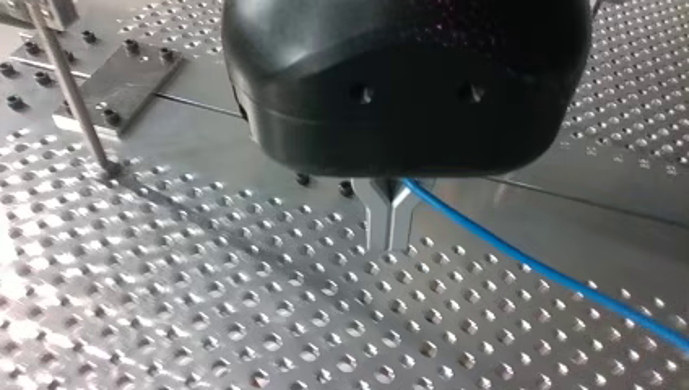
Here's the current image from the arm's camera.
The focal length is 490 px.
**Which lies at a shorter distance from the camera: the perforated table at (202, 324) or the spot at (668, 260)?
[A] the spot at (668, 260)
[B] the perforated table at (202, 324)**
B

**Work out how far the spot at (142, 49) is from the camera's viewpoint.
[A] 28.3 cm
[B] 39.9 cm**
B

**which is deeper the spot at (415, 73) or the spot at (43, 324)
[A] the spot at (43, 324)
[B] the spot at (415, 73)**
A

**Which is closer to the camera if you compare the spot at (111, 145) and the spot at (181, 252)?
[A] the spot at (181, 252)
[B] the spot at (111, 145)**
A

**Determine the distance from the perforated table at (202, 324) to the spot at (411, 327).
[A] 20.0 cm
[B] 6.4 cm
[C] 11.3 cm**
C

